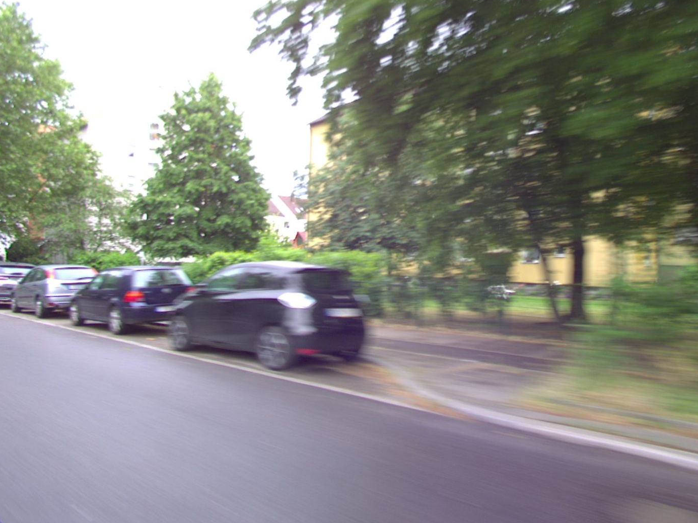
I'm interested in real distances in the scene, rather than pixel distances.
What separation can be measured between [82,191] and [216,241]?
1067 centimetres

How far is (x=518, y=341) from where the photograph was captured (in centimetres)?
1109

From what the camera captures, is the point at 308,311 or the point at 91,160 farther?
the point at 91,160

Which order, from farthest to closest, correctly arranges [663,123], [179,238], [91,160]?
[91,160]
[179,238]
[663,123]

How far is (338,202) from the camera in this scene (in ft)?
85.5

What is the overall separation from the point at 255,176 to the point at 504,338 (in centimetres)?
2420

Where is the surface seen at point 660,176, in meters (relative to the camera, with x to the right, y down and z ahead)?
(7.43, -1.97, 11.73)

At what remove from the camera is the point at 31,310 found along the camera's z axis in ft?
50.1

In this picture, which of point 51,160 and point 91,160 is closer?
point 51,160

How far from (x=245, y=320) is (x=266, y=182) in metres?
30.1

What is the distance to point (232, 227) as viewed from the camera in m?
31.5

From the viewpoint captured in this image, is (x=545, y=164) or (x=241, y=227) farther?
(x=241, y=227)

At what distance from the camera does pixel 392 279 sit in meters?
14.9

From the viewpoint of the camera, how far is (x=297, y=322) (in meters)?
6.96

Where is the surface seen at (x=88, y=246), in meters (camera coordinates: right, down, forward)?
(-18.59, -1.08, 37.08)

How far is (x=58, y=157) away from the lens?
1188 inches

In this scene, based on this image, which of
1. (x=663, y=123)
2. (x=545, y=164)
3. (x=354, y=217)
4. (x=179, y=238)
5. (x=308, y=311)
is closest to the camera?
(x=308, y=311)

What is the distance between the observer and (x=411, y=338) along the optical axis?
1207 cm

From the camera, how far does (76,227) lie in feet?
105

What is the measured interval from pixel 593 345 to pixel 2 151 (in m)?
36.8

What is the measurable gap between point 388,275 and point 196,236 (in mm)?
19074

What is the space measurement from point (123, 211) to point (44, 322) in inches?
964

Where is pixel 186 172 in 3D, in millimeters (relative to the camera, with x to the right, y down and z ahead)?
(-10143, -5456, 32177)
